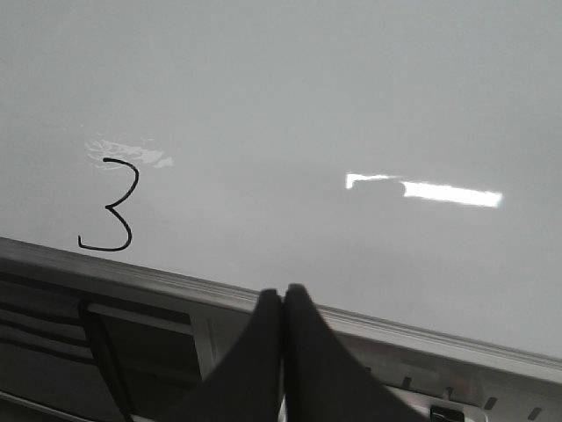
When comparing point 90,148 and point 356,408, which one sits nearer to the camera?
point 356,408

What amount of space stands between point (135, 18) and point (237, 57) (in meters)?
0.100

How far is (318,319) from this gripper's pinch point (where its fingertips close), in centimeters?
2.4

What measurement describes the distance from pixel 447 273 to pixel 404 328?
0.178 feet

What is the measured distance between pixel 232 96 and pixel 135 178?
11.4 cm

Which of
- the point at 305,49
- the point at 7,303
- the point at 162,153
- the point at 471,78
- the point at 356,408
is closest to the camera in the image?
the point at 356,408

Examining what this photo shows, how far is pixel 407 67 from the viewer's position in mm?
321

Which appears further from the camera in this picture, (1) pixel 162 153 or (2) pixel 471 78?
(1) pixel 162 153

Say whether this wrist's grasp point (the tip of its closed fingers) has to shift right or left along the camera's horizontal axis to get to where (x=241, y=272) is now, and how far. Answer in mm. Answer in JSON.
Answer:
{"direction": "left", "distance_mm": 38}

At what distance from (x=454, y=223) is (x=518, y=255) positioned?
0.049 m

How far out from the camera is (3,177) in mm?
413

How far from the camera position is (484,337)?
325 millimetres

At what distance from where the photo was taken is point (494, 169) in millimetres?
313

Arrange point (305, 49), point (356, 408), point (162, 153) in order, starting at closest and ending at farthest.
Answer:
point (356, 408)
point (305, 49)
point (162, 153)

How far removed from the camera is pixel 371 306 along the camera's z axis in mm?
342

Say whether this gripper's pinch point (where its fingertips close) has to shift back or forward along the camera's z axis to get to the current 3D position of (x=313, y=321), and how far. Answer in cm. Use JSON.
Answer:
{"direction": "back", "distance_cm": 2.4}

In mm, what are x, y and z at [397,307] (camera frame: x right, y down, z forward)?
(88, 82, 338)

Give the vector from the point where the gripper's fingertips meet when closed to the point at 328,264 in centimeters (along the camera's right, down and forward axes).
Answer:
(3.5, 1.9, 23.0)

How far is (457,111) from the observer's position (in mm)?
315

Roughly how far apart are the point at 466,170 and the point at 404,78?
0.082 meters

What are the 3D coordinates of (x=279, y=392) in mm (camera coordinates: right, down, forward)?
(-1, 32, 73)

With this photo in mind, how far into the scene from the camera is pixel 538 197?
308 millimetres

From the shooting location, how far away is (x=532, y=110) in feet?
0.995

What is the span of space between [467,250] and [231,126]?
0.209 metres

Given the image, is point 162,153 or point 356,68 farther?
point 162,153

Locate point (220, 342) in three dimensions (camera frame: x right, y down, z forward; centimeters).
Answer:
(-7.0, 15.3, 47.0)

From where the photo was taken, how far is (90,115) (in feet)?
1.280
